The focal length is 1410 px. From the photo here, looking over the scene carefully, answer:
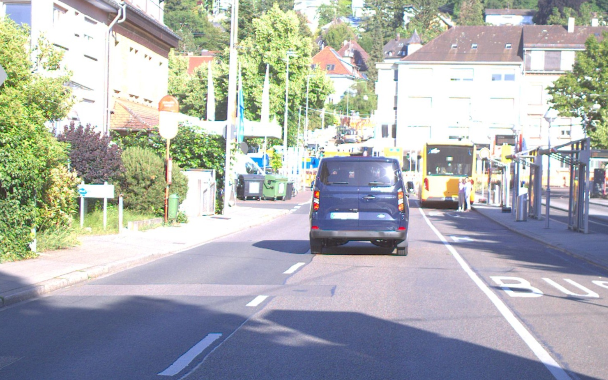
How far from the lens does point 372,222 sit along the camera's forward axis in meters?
27.1

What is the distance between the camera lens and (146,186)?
39.6 meters

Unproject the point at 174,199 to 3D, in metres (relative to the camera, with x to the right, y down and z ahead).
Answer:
(-3.61, 0.28, 39.33)

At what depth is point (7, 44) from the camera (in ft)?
73.5

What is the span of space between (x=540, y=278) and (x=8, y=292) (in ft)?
30.5

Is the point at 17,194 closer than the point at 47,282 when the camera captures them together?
No

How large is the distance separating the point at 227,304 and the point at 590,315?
4.37m

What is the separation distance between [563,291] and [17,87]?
9.31 m

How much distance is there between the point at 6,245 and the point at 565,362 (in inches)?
474

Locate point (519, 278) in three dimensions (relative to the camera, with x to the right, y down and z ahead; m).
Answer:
(3.52, 1.43, 23.07)

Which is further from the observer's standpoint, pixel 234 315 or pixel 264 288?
pixel 264 288

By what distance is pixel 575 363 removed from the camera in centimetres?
1229

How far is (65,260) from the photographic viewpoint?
23633mm

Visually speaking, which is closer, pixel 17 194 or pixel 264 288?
pixel 264 288

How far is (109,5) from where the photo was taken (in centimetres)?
4962

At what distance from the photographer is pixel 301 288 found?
66.0 feet

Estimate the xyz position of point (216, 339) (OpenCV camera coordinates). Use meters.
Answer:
(-0.84, 1.43, 13.54)

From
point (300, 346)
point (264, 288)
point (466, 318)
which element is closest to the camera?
point (300, 346)

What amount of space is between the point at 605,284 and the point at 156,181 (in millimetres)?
19276

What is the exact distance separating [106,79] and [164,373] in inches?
1562

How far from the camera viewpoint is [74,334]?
14.1 metres

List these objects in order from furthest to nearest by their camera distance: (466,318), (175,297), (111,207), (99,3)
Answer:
(99,3)
(111,207)
(175,297)
(466,318)

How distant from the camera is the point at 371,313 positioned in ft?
53.8
